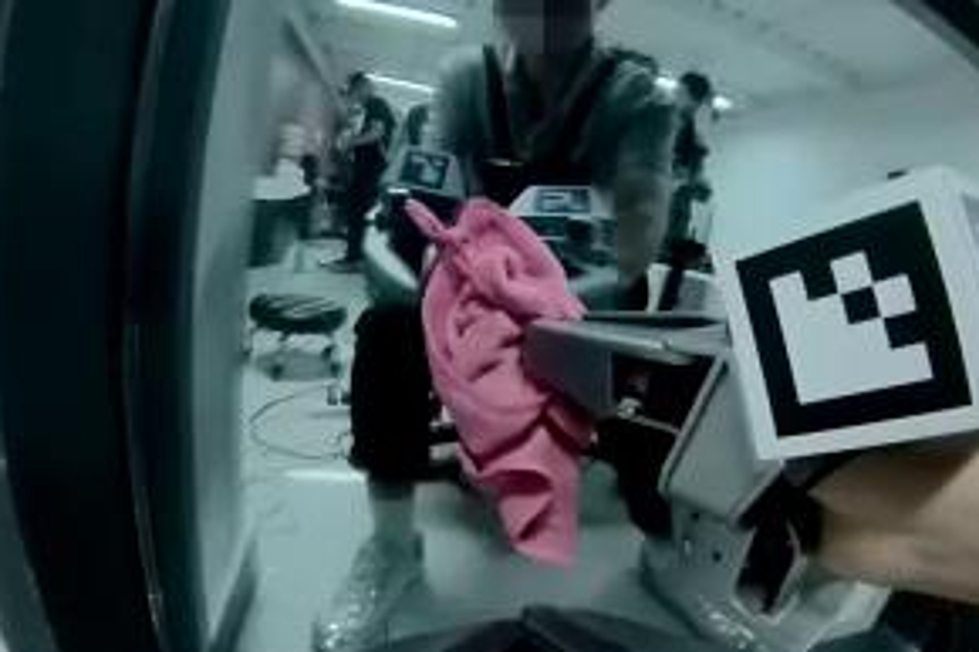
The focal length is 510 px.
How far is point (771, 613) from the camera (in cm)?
17.4
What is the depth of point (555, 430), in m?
0.245
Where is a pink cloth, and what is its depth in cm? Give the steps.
Location: (497, 278)
Edge pixels: (489, 201), (530, 554)
Apparent span = √((530 - 489)² + (554 - 201)²) = 355 px
True span ≈ 17.5 cm
Depth = focal length · true span / apparent span = 510 · 17.5 / 355 = 25.1 cm
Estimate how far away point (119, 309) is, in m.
0.225
